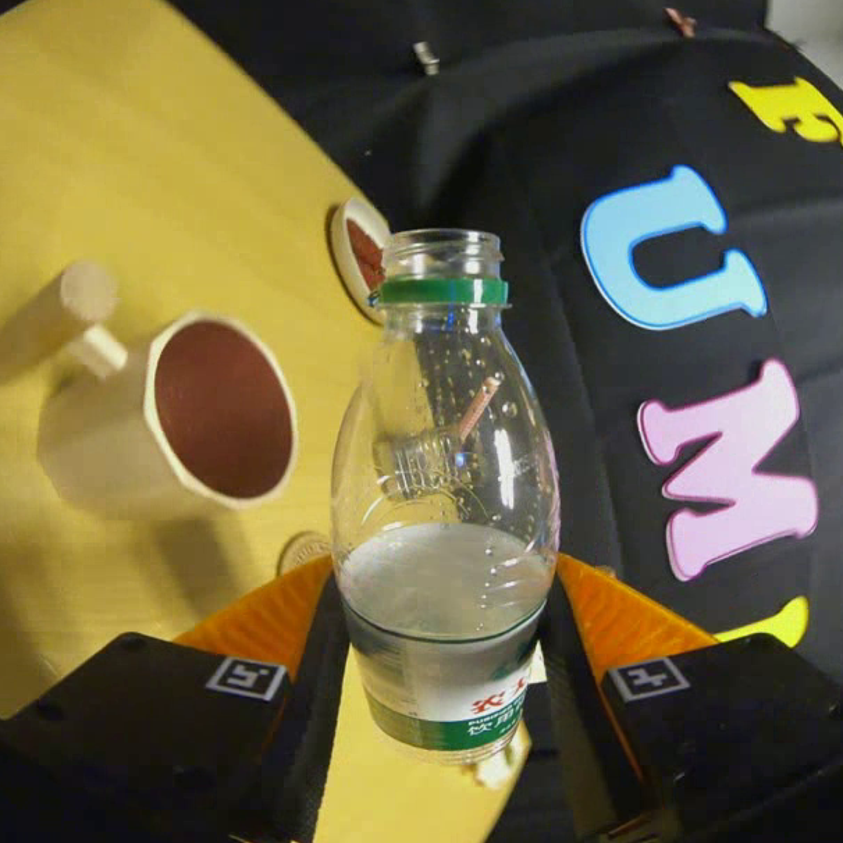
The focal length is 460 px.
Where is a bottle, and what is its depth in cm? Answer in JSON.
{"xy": [443, 511], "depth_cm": 9.4}
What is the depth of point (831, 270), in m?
0.615
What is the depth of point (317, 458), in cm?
35.5
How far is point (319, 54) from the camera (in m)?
0.735
